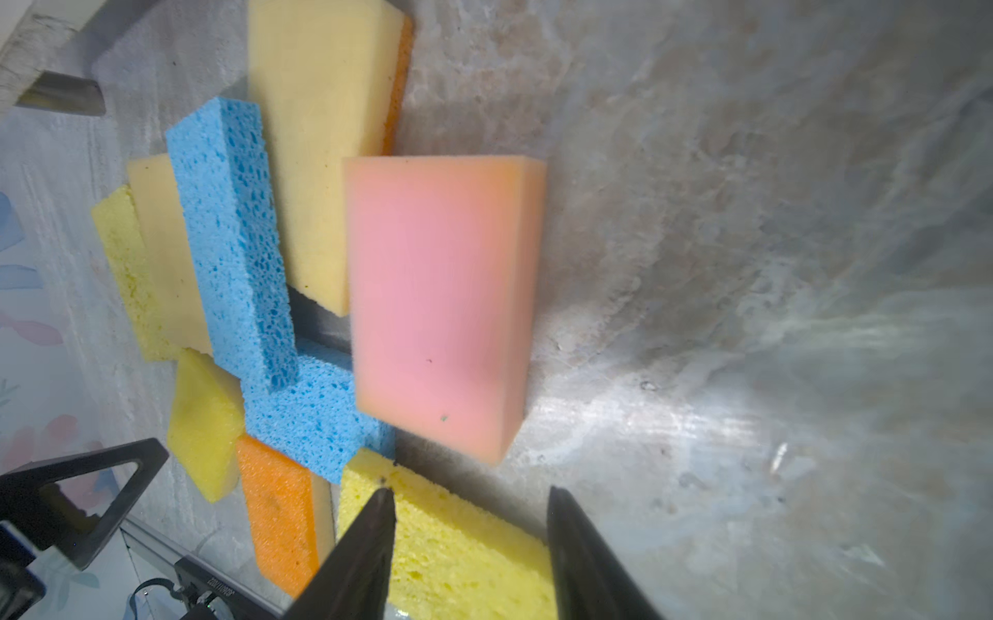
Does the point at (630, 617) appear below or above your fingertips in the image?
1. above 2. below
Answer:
2. below
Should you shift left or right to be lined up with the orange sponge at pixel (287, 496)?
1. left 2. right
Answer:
1. left
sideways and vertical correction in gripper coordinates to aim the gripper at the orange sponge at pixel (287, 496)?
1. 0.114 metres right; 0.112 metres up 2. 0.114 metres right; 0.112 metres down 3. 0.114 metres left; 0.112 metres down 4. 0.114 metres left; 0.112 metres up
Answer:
3. 0.114 metres left; 0.112 metres down
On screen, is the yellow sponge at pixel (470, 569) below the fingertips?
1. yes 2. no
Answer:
1. yes
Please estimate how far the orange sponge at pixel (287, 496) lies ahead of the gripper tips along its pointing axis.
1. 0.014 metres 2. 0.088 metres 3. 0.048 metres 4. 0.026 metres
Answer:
2. 0.088 metres
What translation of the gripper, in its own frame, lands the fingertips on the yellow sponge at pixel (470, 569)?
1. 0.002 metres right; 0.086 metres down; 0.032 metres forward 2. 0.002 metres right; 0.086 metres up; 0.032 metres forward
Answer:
1. 0.002 metres right; 0.086 metres down; 0.032 metres forward
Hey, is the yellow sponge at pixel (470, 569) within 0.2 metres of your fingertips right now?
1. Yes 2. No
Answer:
1. Yes
